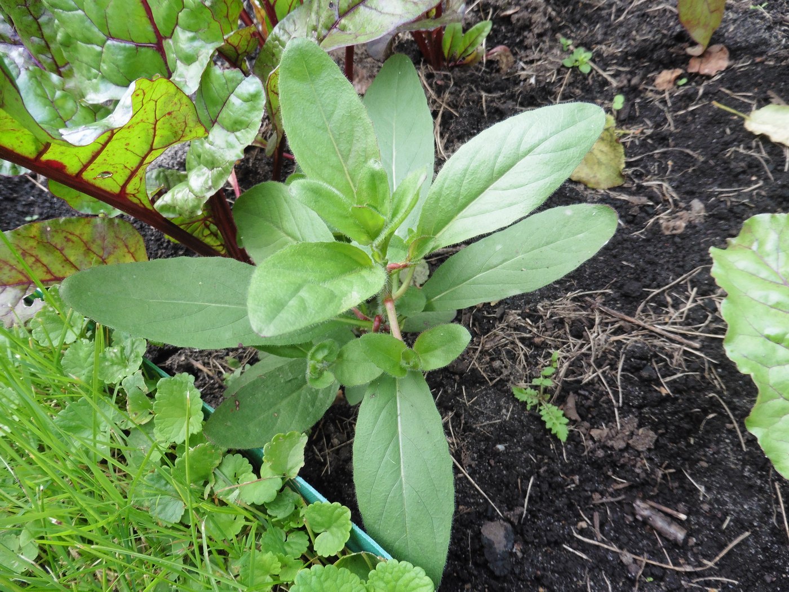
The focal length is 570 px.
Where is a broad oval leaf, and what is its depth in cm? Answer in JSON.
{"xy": [404, 473], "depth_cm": 22.3}
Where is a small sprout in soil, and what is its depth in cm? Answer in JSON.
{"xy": [542, 400], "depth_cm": 29.5}
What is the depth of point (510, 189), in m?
0.228
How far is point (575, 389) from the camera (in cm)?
29.7
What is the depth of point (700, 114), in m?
0.332
